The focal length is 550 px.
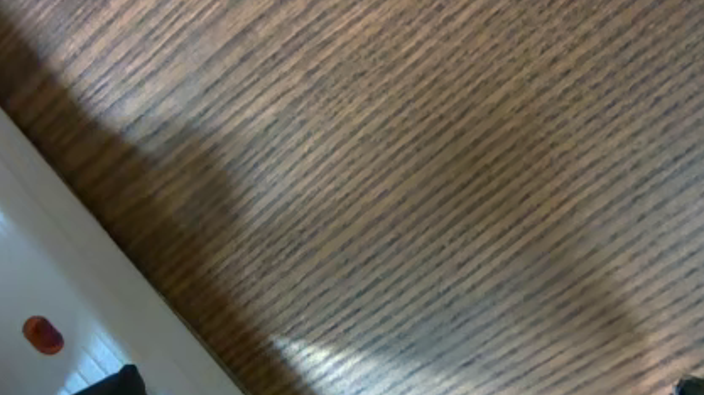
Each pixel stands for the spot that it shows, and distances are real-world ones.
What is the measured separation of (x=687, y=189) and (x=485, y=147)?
3.6cm

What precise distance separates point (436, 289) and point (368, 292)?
0.044 ft

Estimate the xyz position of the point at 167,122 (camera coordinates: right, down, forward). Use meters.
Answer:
(-0.035, -0.015, 0.111)

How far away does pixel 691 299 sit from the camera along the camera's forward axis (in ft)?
0.306

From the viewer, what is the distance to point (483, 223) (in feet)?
0.328

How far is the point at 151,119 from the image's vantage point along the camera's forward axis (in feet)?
0.366

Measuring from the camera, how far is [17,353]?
0.339ft

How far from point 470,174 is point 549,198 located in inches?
0.59

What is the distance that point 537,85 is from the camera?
0.302 feet

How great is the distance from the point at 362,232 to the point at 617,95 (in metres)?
0.052

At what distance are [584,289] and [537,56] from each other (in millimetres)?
43

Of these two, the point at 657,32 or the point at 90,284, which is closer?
the point at 657,32

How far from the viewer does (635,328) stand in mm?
97

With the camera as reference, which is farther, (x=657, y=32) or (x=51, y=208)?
(x=51, y=208)

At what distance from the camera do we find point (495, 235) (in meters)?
0.100

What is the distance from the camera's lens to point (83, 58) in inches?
4.41

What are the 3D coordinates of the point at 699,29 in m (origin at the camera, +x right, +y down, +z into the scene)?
(0.057, -0.028, 0.084)

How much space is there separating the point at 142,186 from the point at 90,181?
0.012m

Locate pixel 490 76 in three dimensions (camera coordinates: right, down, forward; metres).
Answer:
(0.024, -0.021, 0.094)

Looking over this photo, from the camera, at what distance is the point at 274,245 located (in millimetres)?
111

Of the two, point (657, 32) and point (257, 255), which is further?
point (257, 255)
